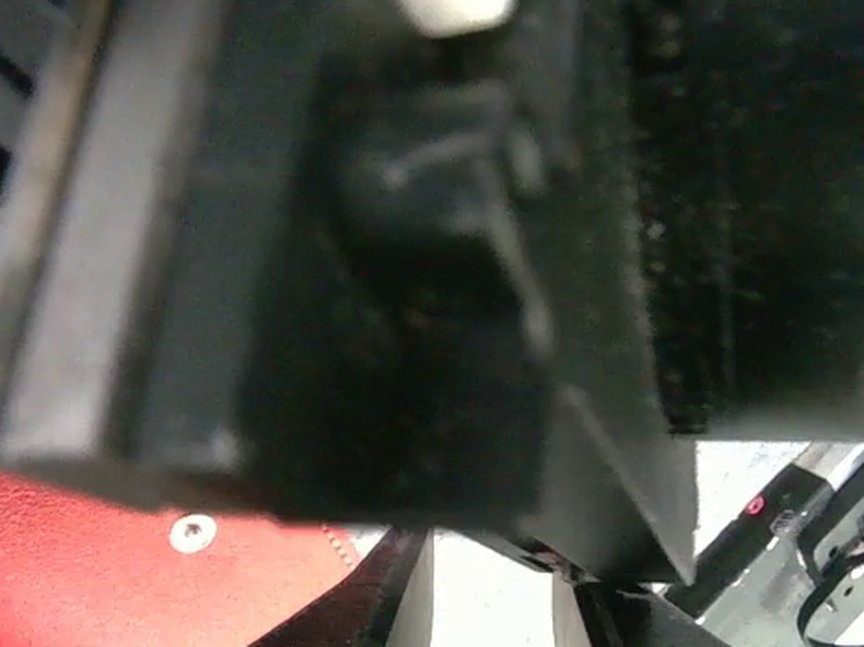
* **sideways move to the red card holder located at (x=28, y=577):** left: 86 mm
* **depth of the red card holder located at (x=28, y=577):** 148 mm
